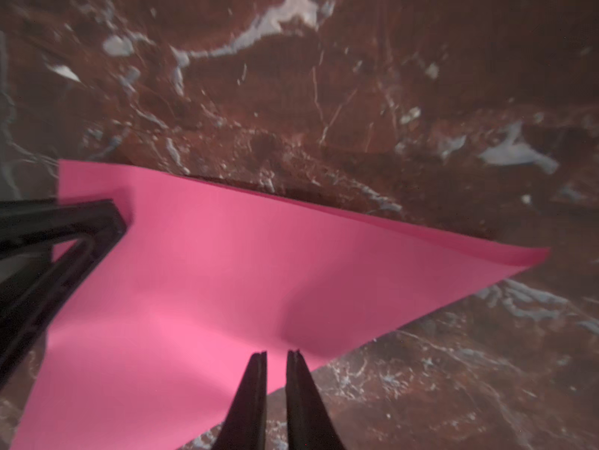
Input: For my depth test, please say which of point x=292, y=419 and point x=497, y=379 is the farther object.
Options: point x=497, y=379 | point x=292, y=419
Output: point x=497, y=379
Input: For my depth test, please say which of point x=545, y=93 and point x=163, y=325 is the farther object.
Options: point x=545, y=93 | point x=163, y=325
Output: point x=163, y=325
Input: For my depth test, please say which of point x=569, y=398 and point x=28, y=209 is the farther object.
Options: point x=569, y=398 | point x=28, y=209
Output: point x=569, y=398
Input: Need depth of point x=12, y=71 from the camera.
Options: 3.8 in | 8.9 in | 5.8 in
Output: 3.8 in
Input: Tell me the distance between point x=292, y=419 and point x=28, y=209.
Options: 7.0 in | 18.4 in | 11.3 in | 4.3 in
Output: 4.3 in
